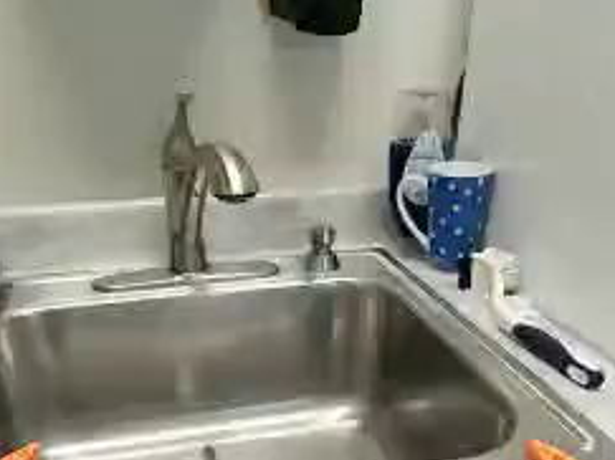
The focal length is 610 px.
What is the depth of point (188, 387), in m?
0.85
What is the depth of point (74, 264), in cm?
88.3
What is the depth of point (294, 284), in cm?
84.1
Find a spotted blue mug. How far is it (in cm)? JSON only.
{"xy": [461, 185], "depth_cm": 80.2}
